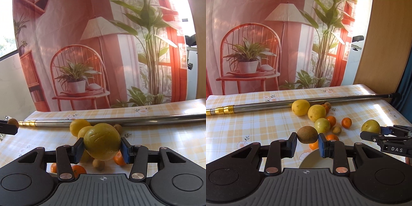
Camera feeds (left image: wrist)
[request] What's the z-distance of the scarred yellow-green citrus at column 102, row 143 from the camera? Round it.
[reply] About 12 centimeters from the camera.
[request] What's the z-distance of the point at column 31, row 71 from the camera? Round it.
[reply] About 87 centimeters from the camera.
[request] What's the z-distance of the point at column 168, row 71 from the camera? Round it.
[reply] About 61 centimeters from the camera.
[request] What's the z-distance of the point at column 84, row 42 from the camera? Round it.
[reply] About 67 centimeters from the camera.
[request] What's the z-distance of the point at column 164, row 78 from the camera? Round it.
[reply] About 63 centimeters from the camera.
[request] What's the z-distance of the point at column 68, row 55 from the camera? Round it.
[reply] About 74 centimeters from the camera.
